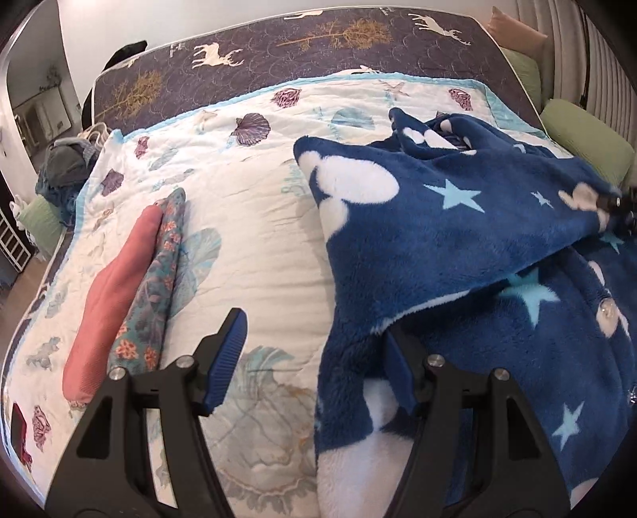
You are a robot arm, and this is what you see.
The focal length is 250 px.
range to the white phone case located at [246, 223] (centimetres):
Not in this picture.
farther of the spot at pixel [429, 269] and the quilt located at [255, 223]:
quilt located at [255, 223]
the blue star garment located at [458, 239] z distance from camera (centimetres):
12.4
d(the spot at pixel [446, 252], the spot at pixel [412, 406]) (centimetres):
8.6
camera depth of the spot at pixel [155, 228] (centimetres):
27.5
